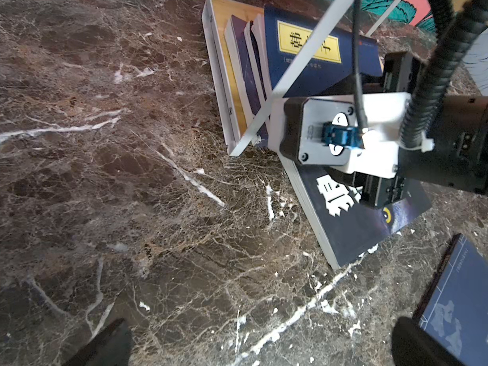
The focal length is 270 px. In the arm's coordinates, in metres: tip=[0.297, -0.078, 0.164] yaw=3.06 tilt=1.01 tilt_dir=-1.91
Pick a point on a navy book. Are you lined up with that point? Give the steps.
Navy book: pixel (479, 315)
Going straight down, the gripper lands at: (184, 334)
Offset right in the image ≈ 0.373 m
Offset up in the image ≈ 0.018 m
Image right, in the arm's axes = (cos(yaw), sin(yaw)) = (cos(3.06), sin(3.06)) = (-0.997, 0.082)
Image up, in the arm's axes = (-sin(yaw), cos(yaw)) = (-0.082, -0.997)
Move = offset right * image right + offset up * image up = 0.373 * (-0.997, 0.082) + 0.018 * (-0.082, -0.997) = (-0.373, 0.013) m
Target = tip + move = (0.297, -0.078) + (-0.373, 0.013) = (-0.076, -0.065) m
Distance to move = sqrt((-0.373)^2 + 0.013^2) = 0.373 m
Lined up (within 0.02 m)? 0.373 >= 0.02, so no
